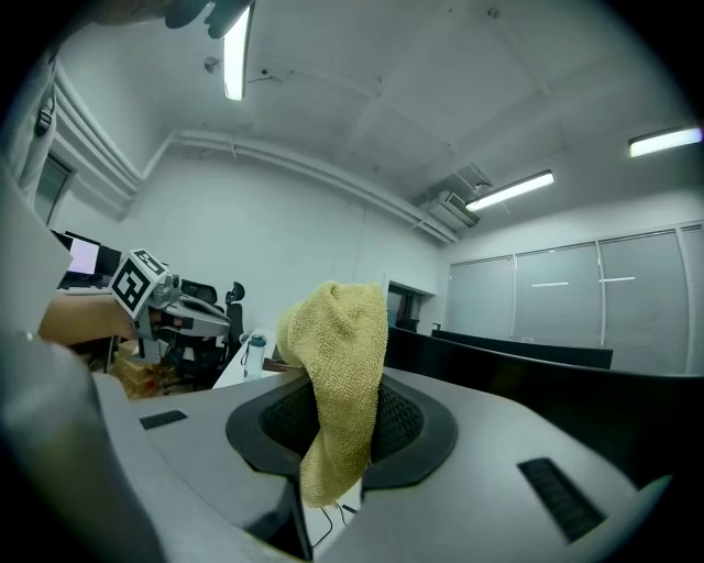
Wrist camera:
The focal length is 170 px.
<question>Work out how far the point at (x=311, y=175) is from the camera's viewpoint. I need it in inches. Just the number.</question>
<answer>74.0</answer>
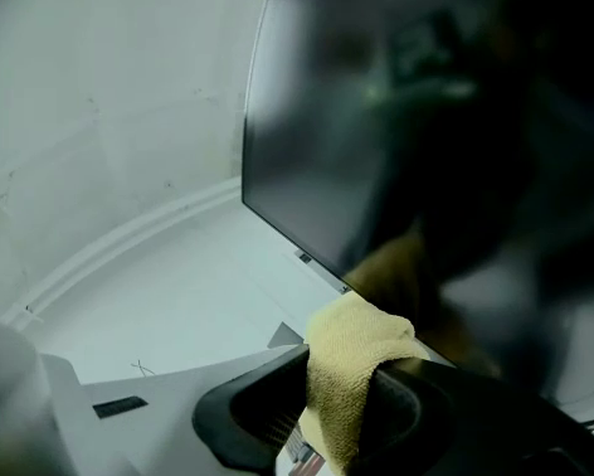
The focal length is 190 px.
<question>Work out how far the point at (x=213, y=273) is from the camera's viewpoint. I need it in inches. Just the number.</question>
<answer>77.4</answer>
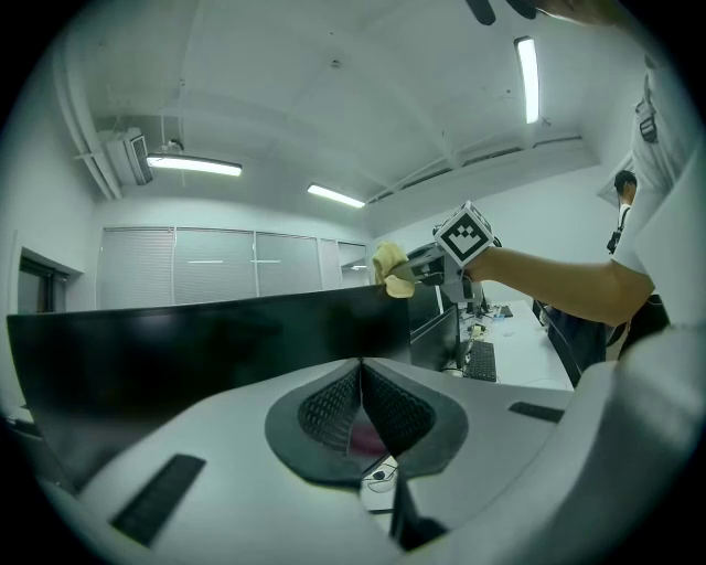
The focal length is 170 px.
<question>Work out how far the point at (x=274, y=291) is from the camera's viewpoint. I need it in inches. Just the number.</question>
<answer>97.9</answer>
